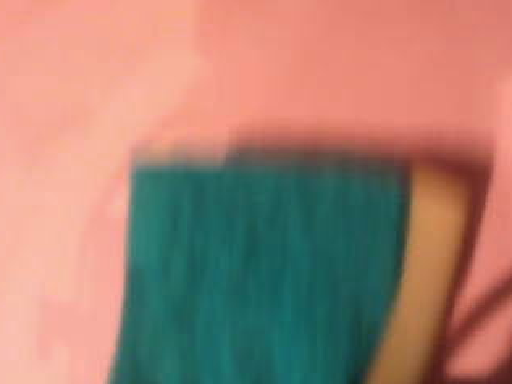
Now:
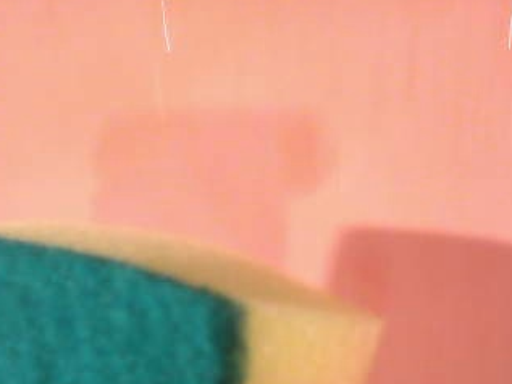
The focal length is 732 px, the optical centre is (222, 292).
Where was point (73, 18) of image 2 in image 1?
out of view
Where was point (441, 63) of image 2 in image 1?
out of view
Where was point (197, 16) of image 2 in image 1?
out of view
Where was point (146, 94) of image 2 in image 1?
out of view
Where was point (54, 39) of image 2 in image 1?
out of view
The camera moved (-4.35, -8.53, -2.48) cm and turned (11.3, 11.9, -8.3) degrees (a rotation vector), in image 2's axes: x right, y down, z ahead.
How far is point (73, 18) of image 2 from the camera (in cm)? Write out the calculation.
In image 1: out of view, so can't triangulate
Depth by eye: about 32.0 cm
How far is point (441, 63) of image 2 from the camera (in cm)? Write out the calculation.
In image 1: out of view, so can't triangulate
Depth by eye: about 23.4 cm
